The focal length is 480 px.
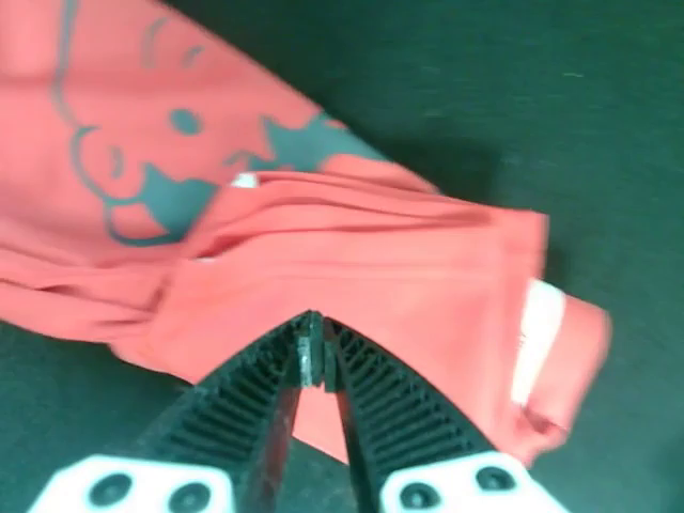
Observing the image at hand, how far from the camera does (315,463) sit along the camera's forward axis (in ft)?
0.656

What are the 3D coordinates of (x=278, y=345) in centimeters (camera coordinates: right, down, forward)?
(-1.8, 2.1, 11.5)

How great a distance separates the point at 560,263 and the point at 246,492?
0.151 metres

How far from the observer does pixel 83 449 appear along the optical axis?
194 mm

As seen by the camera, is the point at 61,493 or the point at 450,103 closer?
the point at 61,493

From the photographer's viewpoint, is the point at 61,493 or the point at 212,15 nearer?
the point at 61,493

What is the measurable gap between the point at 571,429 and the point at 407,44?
0.166 meters

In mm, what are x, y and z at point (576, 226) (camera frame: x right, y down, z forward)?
(86, -12, 185)

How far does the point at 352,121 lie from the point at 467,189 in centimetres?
5.0

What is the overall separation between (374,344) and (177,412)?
45 millimetres

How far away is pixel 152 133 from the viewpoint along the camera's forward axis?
17.3 cm

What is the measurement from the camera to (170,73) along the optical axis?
172mm

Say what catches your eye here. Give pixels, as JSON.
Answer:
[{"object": "white label", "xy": [537, 326]}]

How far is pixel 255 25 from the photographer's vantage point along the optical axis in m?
0.169

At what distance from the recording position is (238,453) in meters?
0.084

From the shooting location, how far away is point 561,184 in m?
0.181

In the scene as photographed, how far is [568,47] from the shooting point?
6.86 inches
